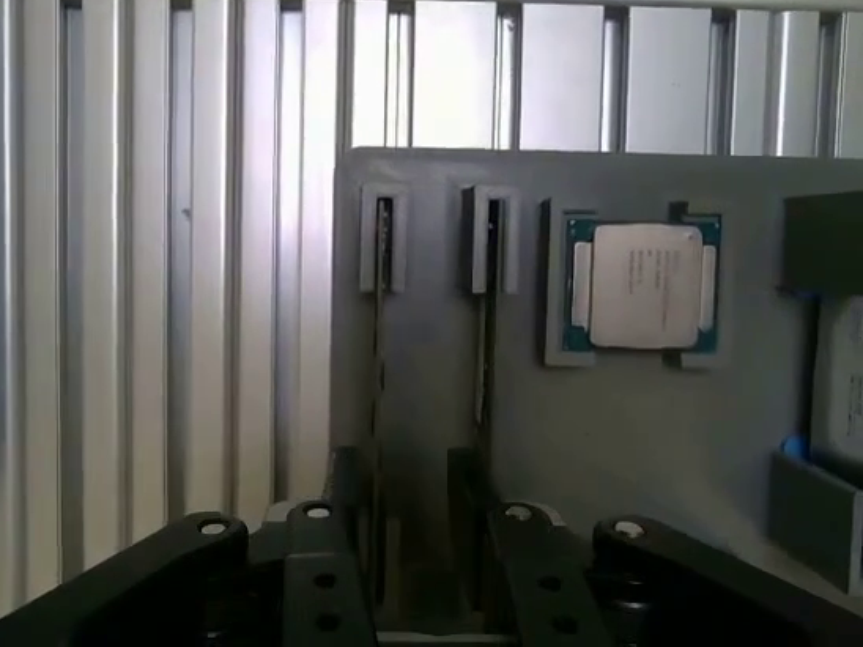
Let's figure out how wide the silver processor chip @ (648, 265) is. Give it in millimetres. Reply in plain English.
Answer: The breadth of the silver processor chip @ (648, 265) is about 37 mm.
